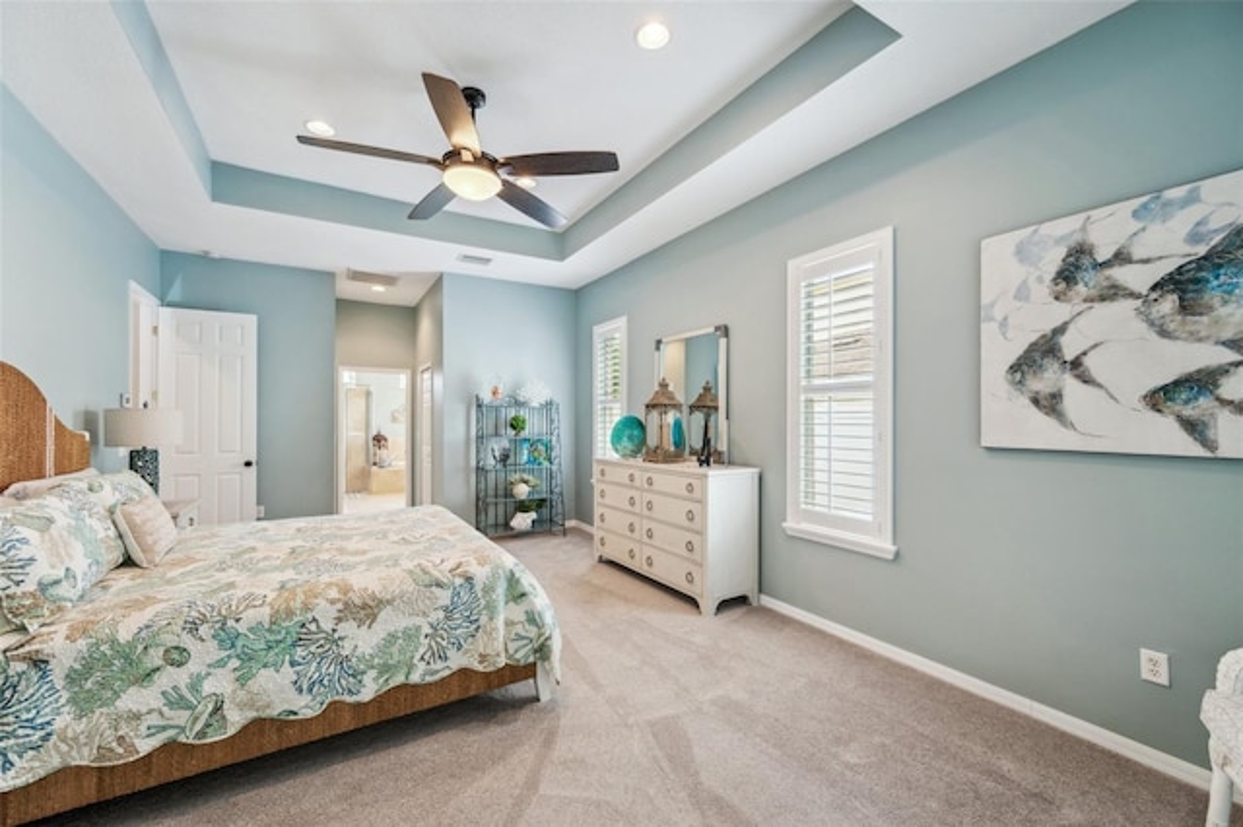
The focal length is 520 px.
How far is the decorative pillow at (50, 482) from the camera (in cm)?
215.4
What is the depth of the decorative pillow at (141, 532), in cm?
216.6
